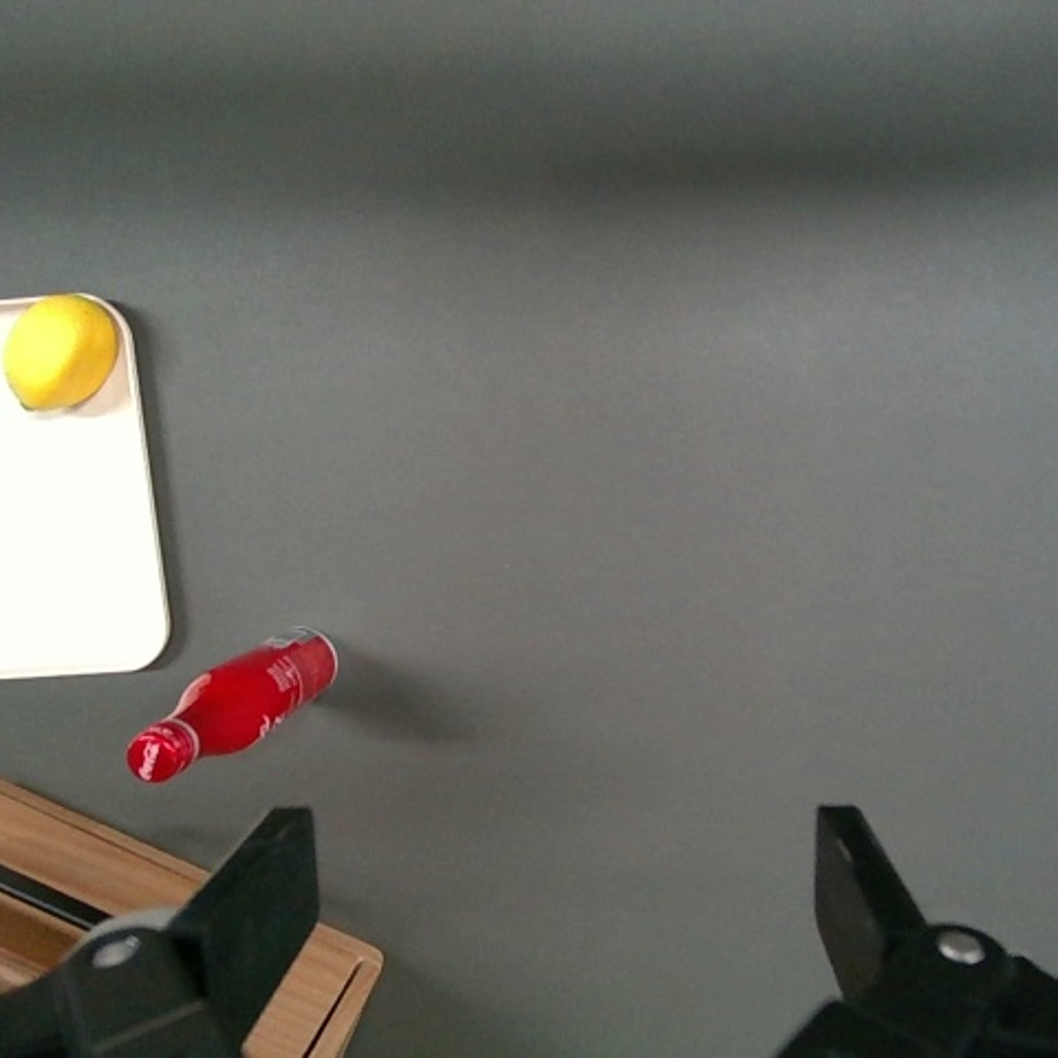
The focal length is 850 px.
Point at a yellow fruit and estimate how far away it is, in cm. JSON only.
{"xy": [62, 342], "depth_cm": 55.0}
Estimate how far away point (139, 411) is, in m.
0.598
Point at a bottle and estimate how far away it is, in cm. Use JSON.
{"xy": [239, 699], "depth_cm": 49.4}
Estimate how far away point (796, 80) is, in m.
0.559
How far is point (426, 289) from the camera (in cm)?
58.3
